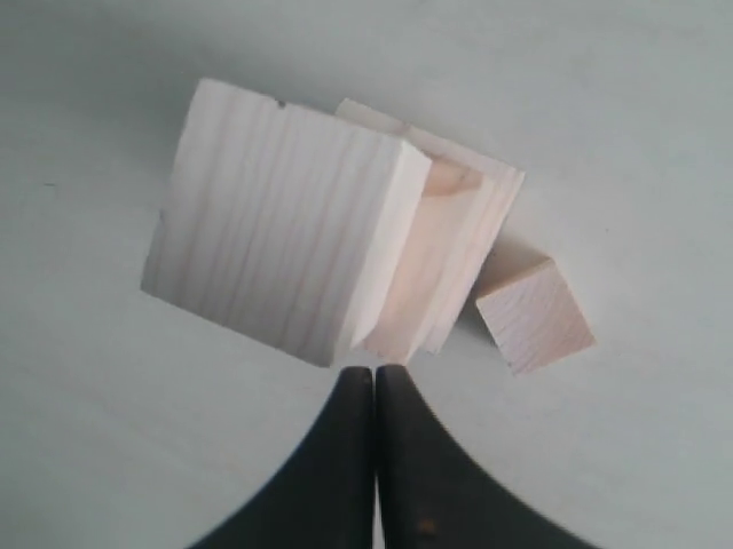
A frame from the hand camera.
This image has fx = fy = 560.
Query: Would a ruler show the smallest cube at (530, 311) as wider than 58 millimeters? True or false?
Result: false
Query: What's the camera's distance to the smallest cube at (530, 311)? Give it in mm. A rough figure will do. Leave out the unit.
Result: 247
